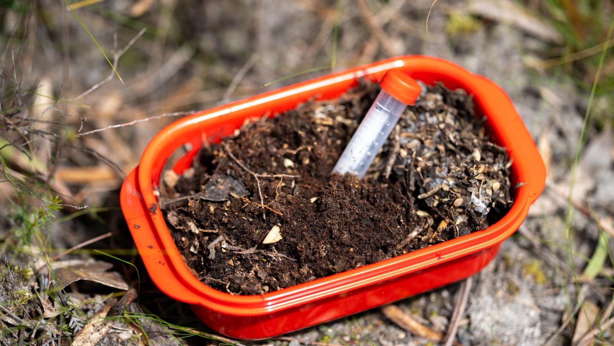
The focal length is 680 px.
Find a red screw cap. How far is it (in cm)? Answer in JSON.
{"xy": [401, 86], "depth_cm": 30.3}
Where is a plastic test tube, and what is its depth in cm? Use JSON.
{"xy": [378, 122], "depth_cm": 31.5}
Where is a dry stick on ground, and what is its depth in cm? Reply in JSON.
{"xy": [139, 120], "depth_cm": 30.8}
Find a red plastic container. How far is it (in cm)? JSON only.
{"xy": [341, 284], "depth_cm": 27.7}
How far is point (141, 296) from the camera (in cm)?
32.0
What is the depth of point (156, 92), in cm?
45.4
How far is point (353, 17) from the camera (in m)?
0.447
